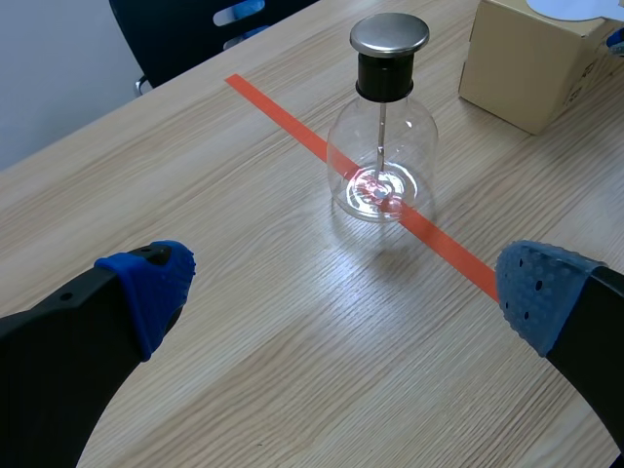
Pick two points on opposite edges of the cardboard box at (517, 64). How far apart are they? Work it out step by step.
Actual size ≈ 12.9 cm
Endpoints: (469, 53), (597, 82)
Apparent size = √((597 − 469)² + (82 − 53)²) = 131 px
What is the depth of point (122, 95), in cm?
82.6
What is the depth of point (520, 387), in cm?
25.3
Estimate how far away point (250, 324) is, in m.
0.30
